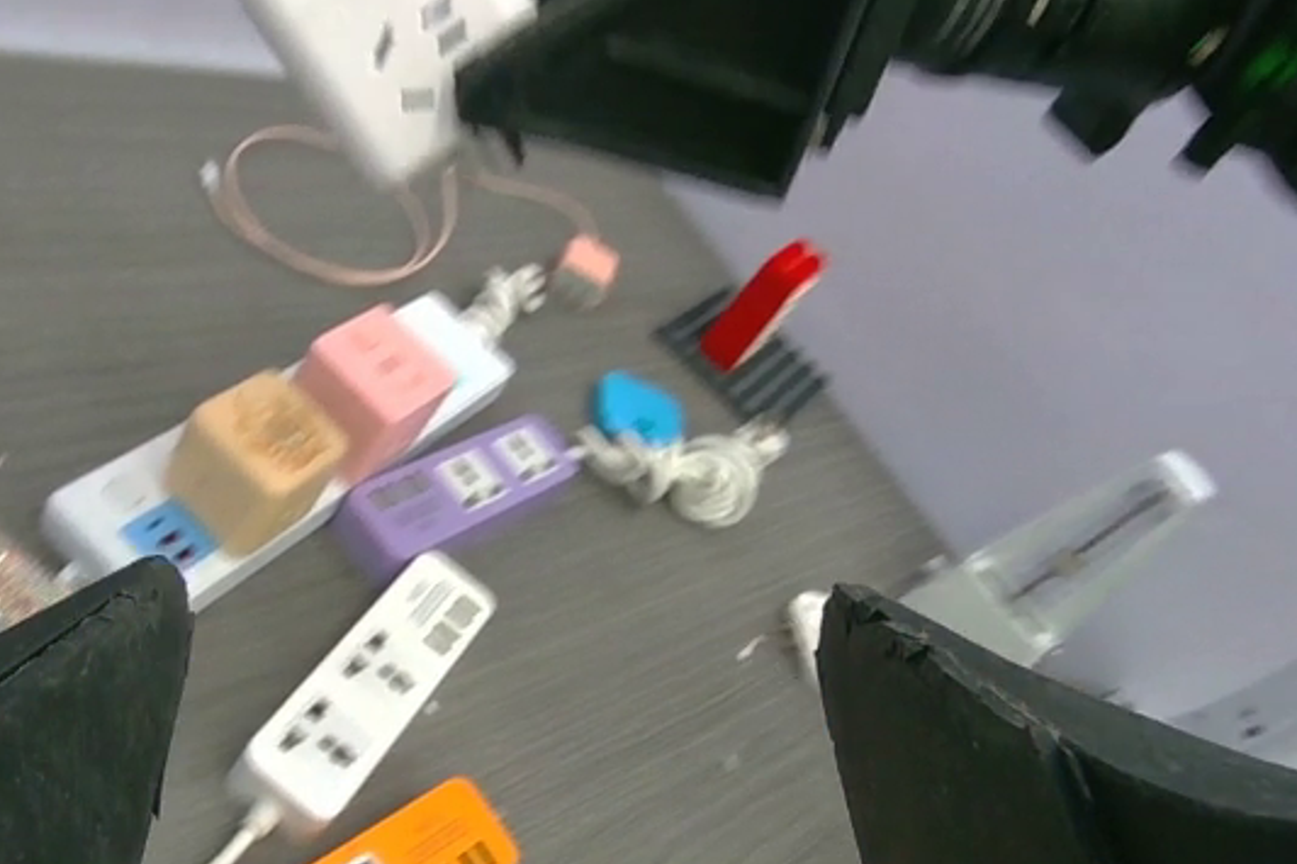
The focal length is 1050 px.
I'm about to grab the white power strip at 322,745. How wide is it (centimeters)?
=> 4.8 cm
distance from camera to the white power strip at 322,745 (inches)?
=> It's about 18.0 in away.
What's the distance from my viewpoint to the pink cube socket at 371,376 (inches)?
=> Its depth is about 20.7 in.
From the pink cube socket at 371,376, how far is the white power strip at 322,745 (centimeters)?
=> 18.1 cm
